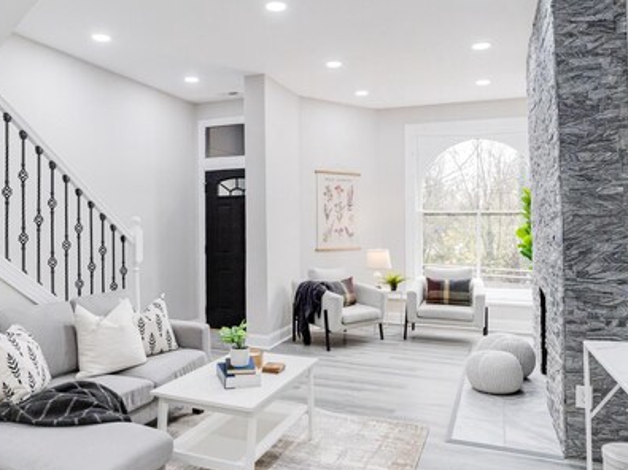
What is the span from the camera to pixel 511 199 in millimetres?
6779

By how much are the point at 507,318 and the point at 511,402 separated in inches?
112

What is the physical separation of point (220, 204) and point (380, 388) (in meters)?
3.26

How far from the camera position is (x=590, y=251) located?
116 inches

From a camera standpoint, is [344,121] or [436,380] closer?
[436,380]

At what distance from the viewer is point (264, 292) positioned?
18.0 feet

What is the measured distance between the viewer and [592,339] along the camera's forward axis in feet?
9.70

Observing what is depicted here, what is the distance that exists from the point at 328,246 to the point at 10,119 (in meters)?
4.11

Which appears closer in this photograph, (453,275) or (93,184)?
(93,184)

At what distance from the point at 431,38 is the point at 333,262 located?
3.13 metres

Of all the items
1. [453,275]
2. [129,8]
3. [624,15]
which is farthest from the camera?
[453,275]

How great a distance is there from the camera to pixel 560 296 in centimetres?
308

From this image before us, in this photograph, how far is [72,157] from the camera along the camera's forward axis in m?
4.70

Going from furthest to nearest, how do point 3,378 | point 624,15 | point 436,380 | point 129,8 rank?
point 436,380 > point 129,8 > point 624,15 > point 3,378

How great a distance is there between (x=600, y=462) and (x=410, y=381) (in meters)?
1.69

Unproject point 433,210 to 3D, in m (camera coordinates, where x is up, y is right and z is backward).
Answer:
(0.33, 1.60, -7.08)

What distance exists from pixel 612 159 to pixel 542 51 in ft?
3.12

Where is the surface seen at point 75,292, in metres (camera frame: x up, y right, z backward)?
(-0.53, -2.18, -4.60)

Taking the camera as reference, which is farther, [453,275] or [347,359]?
[453,275]

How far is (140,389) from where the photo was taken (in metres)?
2.92

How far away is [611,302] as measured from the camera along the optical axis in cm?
292

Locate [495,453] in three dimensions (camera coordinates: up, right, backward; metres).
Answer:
(-1.28, 1.06, -3.10)

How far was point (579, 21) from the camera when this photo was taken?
300 cm
